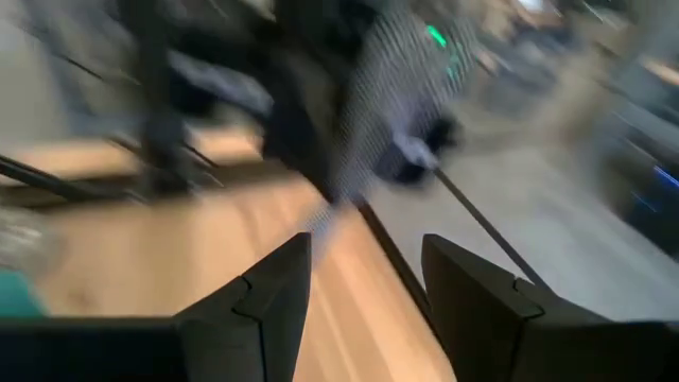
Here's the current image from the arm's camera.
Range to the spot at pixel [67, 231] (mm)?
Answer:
Roughly 574 mm
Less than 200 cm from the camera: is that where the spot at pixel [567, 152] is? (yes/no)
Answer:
No
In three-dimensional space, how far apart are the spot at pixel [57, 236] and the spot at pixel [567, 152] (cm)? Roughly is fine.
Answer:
Roughly 340 cm
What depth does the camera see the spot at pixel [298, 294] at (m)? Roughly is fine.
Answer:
Roughly 0.09 m
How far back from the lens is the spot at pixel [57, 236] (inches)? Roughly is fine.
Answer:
Roughly 22 in
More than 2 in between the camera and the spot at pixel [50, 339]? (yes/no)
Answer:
No
